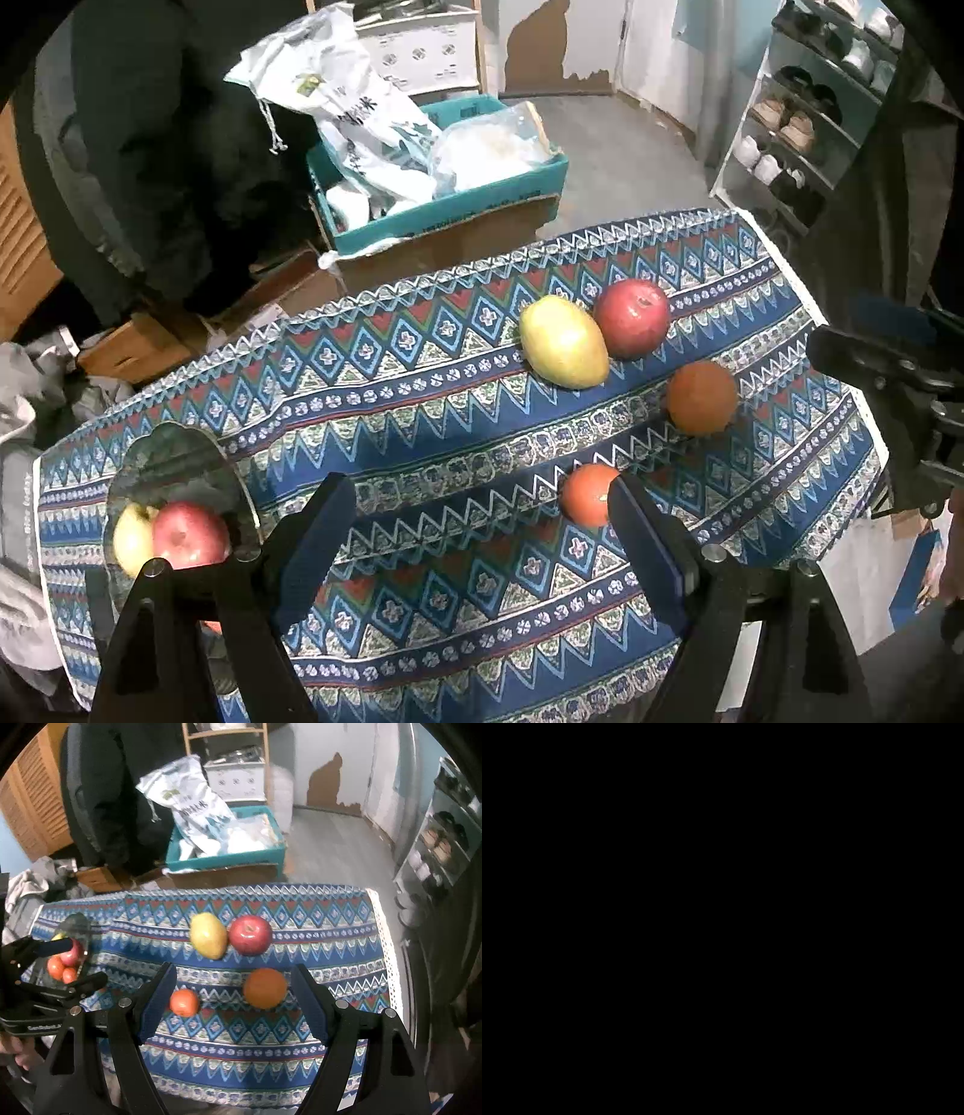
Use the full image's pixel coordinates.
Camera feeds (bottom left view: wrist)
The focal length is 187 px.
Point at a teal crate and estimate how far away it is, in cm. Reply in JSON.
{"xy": [229, 855], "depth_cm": 49.0}
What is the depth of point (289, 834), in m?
1.113
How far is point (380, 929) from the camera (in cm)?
28.5
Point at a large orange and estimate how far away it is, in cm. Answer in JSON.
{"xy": [265, 988], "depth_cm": 24.7}
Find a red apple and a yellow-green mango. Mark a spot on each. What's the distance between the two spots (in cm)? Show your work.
Red apple: pixel (250, 935), depth ≈ 28.8 cm
Yellow-green mango: pixel (208, 936), depth ≈ 29.5 cm
Gap in the image plane ≈ 6.6 cm
Depth gap = 29.5 - 28.8 = 0.7 cm
Distance = √(gap in the image plane² + depth gap²) = √(6.6² + 0.7²) = 6.6 cm
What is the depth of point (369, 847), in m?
1.010
